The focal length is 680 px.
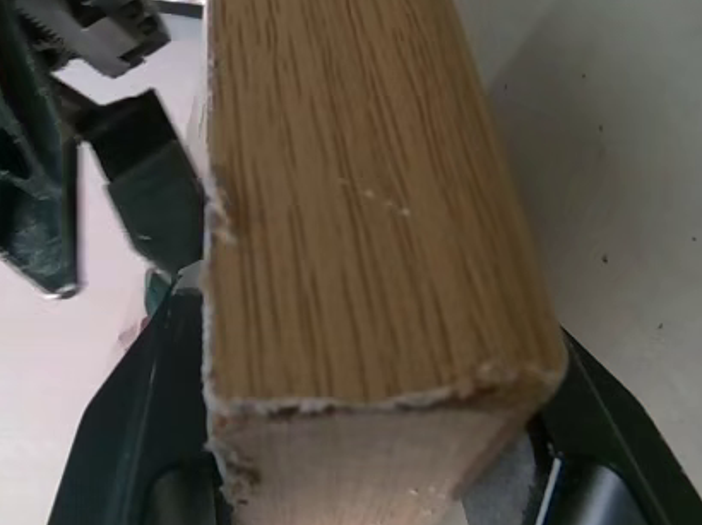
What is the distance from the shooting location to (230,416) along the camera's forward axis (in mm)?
54

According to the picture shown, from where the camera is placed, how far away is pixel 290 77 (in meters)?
0.07

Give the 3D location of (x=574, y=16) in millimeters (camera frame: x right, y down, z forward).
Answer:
(45, -50, 140)

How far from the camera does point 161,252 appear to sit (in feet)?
0.59

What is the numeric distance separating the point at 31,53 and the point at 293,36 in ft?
0.26

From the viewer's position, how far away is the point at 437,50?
7.5 centimetres

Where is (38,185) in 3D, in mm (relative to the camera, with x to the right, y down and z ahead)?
(-56, -14, 116)

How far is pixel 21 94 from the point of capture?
0.394 feet

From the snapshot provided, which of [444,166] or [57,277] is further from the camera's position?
[57,277]

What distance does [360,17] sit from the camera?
76mm

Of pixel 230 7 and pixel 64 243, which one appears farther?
pixel 64 243

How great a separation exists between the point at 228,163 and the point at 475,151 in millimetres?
24

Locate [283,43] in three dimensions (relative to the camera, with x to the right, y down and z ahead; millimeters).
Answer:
(-7, -23, 71)

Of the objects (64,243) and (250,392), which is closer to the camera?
(250,392)

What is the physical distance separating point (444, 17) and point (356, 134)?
0.02 meters

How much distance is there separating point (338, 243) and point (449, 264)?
0.01m

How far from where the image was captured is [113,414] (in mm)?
66

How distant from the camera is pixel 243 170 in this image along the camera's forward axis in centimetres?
6.2

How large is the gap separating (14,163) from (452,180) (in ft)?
0.29

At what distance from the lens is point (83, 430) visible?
0.07 m
